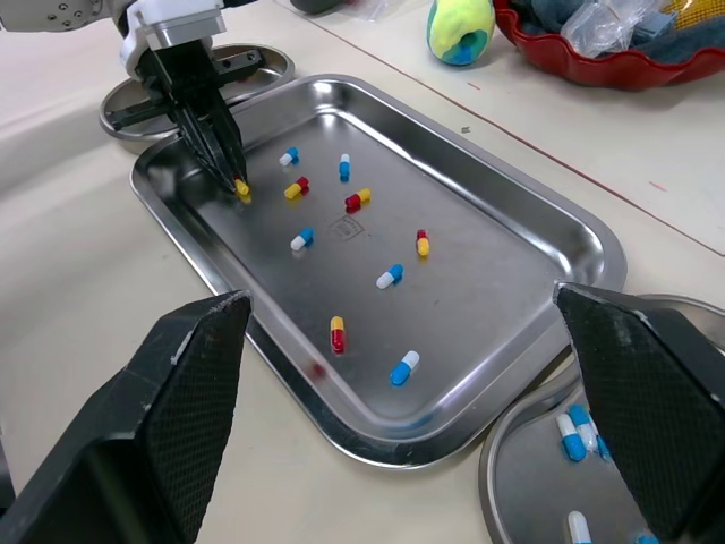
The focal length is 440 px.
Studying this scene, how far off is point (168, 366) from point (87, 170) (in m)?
0.36

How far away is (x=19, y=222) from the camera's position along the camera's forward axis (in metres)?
0.32

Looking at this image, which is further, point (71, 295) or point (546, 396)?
point (71, 295)

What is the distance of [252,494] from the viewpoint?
201 millimetres

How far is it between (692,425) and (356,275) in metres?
0.23

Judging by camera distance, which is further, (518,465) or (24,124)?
(24,124)

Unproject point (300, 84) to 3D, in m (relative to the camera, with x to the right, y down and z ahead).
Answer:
(-0.056, -0.167, 0.392)

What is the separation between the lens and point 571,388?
8.63 inches

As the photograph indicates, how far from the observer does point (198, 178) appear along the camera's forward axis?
0.35 m

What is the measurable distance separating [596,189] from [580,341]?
272 millimetres

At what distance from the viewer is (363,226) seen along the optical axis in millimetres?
311

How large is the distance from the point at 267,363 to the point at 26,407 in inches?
5.29

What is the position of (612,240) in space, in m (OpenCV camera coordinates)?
(0.148, -0.019, 0.262)

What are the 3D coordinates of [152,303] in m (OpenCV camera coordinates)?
(-0.130, 0.018, 0.271)

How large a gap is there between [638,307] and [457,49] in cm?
40.6

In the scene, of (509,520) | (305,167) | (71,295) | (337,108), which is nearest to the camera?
(509,520)

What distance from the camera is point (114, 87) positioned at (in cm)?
40.5

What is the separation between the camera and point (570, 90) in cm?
41.0

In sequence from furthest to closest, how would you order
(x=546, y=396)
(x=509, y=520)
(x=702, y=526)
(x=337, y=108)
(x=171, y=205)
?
(x=337, y=108), (x=171, y=205), (x=546, y=396), (x=509, y=520), (x=702, y=526)

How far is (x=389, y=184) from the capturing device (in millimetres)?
339

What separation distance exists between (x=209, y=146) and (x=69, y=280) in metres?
0.13

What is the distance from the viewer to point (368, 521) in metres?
0.19

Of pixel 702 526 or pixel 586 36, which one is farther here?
pixel 586 36
